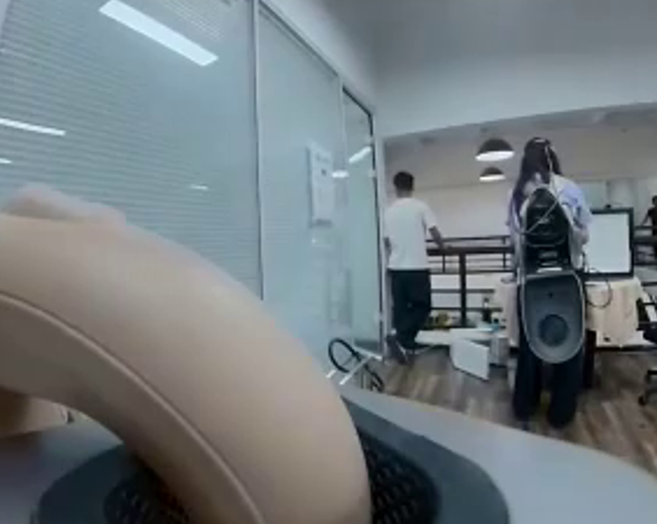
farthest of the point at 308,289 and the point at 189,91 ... the point at 308,289
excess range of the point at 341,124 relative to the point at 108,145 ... 5 ft
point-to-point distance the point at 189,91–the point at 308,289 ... 4 ft
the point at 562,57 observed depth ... 9 ft
